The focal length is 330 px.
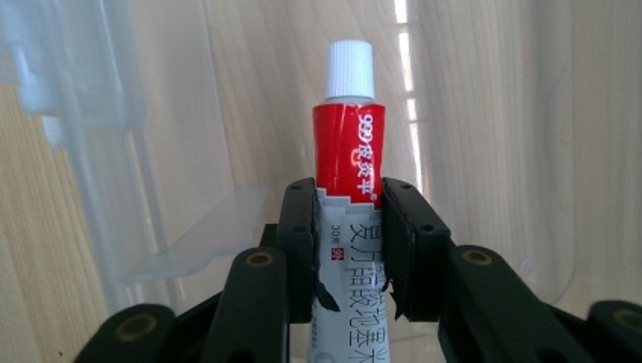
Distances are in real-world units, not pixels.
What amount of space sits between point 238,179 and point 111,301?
3.32 inches

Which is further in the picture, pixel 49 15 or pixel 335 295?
pixel 49 15

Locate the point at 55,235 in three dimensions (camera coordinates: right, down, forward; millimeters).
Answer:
(-120, 24, 148)

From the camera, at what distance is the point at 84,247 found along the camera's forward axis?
150mm

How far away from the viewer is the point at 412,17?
152 millimetres

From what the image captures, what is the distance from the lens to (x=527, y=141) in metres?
0.166

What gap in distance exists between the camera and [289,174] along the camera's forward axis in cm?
15.6

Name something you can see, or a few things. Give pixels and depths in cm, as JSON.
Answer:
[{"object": "white screw cap", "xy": [350, 70], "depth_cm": 8.4}]

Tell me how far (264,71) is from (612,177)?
189 millimetres

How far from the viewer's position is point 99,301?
15.4cm

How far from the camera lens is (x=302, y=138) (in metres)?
0.154

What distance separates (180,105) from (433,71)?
118mm

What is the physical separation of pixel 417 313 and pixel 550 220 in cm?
14.2

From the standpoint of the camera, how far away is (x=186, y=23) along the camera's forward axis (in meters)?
0.142

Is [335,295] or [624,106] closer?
[335,295]

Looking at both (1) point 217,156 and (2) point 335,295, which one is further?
(1) point 217,156

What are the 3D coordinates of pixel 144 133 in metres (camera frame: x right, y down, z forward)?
(-0.078, -0.021, 0.146)

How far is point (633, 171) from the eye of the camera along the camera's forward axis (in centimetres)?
17.5
